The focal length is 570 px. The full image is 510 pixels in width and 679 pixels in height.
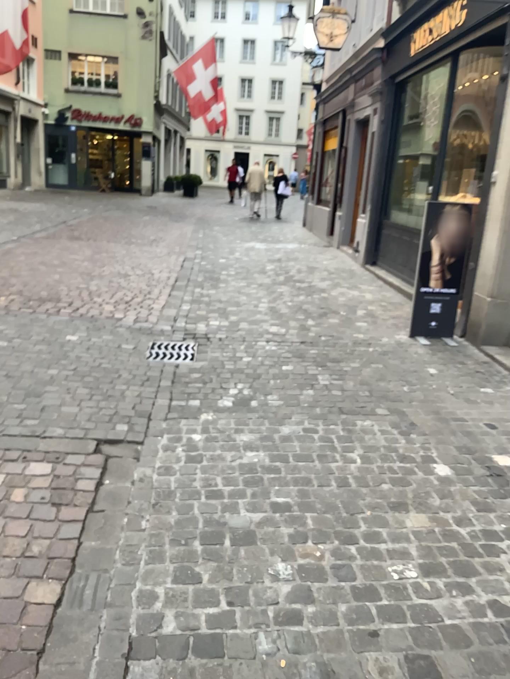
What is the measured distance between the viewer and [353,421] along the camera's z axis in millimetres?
3355

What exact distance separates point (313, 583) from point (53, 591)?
0.89m

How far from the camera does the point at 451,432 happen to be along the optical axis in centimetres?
328

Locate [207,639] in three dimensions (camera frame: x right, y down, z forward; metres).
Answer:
(-0.14, 0.95, 1.76)

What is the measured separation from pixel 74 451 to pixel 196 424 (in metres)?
0.69

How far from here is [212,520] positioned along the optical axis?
2350 mm

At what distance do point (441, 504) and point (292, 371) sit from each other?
1.71 meters

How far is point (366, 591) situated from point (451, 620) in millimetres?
286

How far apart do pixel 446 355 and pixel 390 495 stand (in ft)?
7.40

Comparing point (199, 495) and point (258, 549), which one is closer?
point (258, 549)

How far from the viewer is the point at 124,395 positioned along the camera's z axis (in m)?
3.53

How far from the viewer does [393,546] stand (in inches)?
88.7

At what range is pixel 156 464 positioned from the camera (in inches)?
109

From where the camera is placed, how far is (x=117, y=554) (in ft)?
6.93

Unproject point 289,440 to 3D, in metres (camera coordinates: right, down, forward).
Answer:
(0.19, 0.58, 3.08)

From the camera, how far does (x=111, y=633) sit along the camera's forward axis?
1765 millimetres

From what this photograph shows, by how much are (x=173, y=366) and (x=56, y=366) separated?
2.59ft

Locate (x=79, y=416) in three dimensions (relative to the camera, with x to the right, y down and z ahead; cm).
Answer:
(-97, 47, 318)

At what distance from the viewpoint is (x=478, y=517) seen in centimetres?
248
